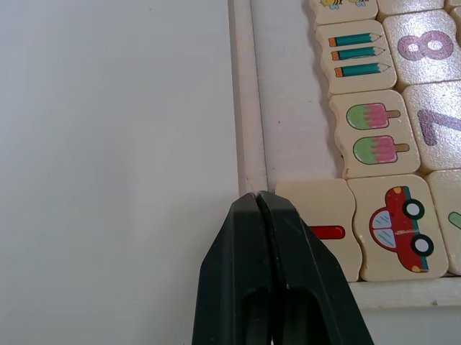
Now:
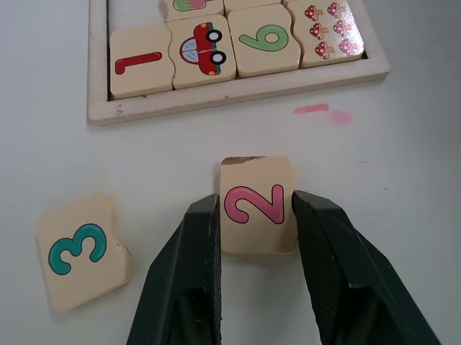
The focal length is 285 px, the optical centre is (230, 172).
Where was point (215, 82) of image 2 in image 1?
[417, 279]
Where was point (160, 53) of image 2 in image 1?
[342, 228]
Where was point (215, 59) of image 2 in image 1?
[418, 247]
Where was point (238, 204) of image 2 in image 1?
out of view
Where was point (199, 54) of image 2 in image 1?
[396, 236]
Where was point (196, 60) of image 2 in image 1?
[392, 244]
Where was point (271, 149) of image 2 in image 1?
out of view
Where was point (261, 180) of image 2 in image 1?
out of view
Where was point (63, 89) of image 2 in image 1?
hidden
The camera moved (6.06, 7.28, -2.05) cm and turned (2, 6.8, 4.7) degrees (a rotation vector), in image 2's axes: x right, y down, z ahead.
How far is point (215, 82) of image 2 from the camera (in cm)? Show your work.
In image 1: (417, 279)
Lens distortion: small
Without the rotation = (417, 279) rotated by (-2, -6.8, -4.7) degrees = (382, 269)
Parallax in y = 269 - 82 = 187 px
Pixels from centre = 269 - 172 = 97 px
Depth = (focal length * move down - pixels from centre * move ahead) / parallax = (285 * 7.28 - 97 * (-2.05)) / 187 = (2074.8 - (-198.85)) / 187 = 2273.65 / 187 = 12.2 cm
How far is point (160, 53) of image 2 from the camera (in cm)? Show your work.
In image 1: (342, 228)
Lens distortion: small
Without the rotation = (342, 228) rotated by (-2, -6.8, -4.7) degrees = (310, 228)
Parallax in y = 228 - 53 = 175 px
Pixels from centre = 228 - 172 = 56 px
Depth = (focal length * move down - pixels from centre * move ahead) / parallax = (285 * 7.28 - 56 * (-2.05)) / 175 = (2074.8 - (-114.8)) / 175 = 2189.6 / 175 = 12.5 cm
